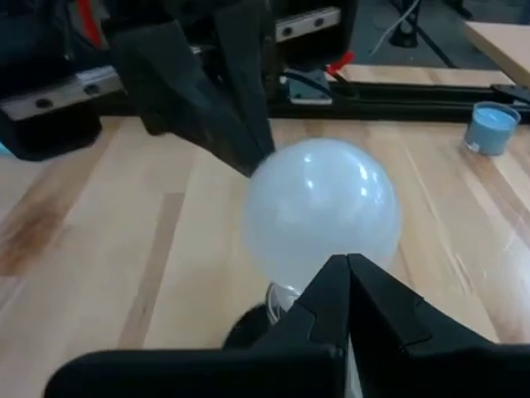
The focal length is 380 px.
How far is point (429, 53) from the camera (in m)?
2.952
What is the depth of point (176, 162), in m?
0.375
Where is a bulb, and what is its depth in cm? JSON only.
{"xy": [321, 208], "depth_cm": 11.7}
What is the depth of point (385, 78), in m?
0.580
